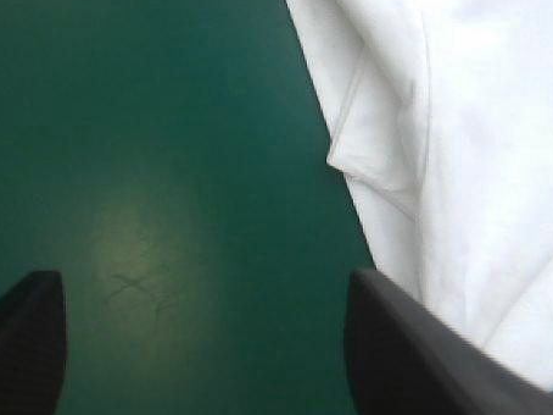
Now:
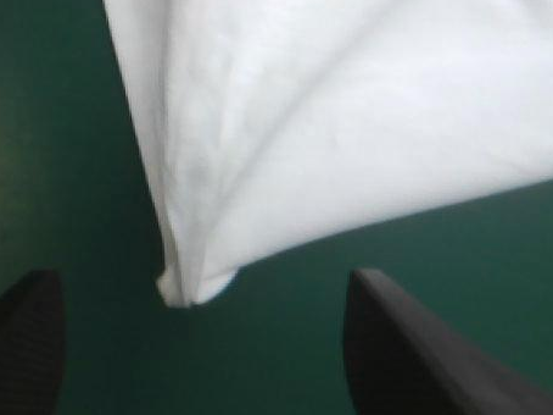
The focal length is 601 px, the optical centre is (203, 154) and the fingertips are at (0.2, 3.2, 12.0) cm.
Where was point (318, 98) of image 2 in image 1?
[540, 285]
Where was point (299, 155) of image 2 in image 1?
[525, 329]
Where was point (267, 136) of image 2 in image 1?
[500, 317]
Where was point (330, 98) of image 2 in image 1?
[550, 284]
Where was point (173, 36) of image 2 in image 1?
[427, 261]
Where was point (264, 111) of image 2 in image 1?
[496, 300]
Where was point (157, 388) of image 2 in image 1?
out of view
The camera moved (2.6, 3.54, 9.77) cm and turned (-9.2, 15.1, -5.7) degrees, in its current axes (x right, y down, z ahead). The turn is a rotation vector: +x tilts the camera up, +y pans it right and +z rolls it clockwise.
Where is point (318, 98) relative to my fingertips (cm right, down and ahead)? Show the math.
Match in image 1: (540, 285)
Lens distortion: small
Without the rotation = (540, 285) rotated by (9.2, -15.1, 5.7) degrees = (342, 200)
Shift in y = 200 - 98 = 102 px
Pixels from centre = 200 - 154 = 46 px
Depth = (focal length * move down - pixels from centre * move ahead) / shift = (601 * 3.54 - 46 * 9.77) / 102 = (2127.54 - 449.42) / 102 = 1678.12 / 102 = 16.5 cm
Right of the camera = (x - centre x) * depth / focal length = (318 - 203) * 16.5 / 601 = 3.2 cm
Down from the camera = (y - centre y) * depth / focal length = (98 - 154) * 16.5 / 601 = -1.5 cm
From the fingertips = (right, down, depth) - fingertips = (3.2, -1.5, 16.5) - (0.2, 3.2, 12.0) = (3.0, -4.7, 4.5) cm
Between the fingers? no
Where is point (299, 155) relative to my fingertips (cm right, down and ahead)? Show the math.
Match in image 1: (525, 329)
Lens distortion: small
Without the rotation = (525, 329) rotated by (9.2, -15.1, 5.7) degrees = (324, 237)
Shift in y = 237 - 155 = 82 px
Pixels from centre = 237 - 154 = 83 px
Depth = (focal length * move down - pixels from centre * move ahead) / shift = (601 * 3.54 - 83 * 9.77) / 82 = (2127.54 - 810.91) / 82 = 1316.63 / 82 = 16.1 cm
Right of the camera = (x - centre x) * depth / focal length = (299 - 203) * 16.1 / 601 = 2.6 cm
Down from the camera = (y - centre y) * depth / focal length = (155 - 154) * 16.1 / 601 = 0.0 cm
From the fingertips = (right, down, depth) - fingertips = (2.6, 0.0, 16.1) - (0.2, 3.2, 12.0) = (2.4, -3.2, 4.1) cm
Between the fingers? no
